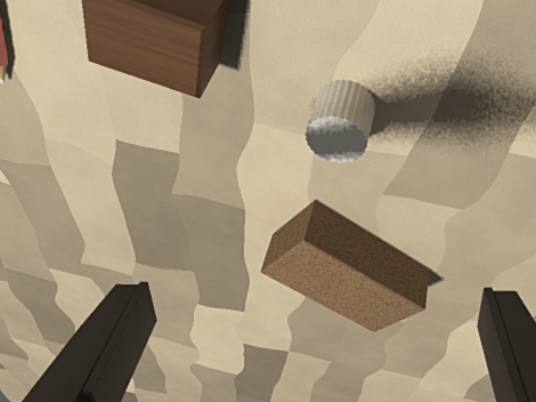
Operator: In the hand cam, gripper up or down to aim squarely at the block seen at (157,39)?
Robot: Shift up, then it points at the block seen at (157,39).
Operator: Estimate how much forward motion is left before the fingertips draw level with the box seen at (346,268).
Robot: Approx. 98 millimetres.
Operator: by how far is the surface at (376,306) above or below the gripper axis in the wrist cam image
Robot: A correction of 96 millimetres down.
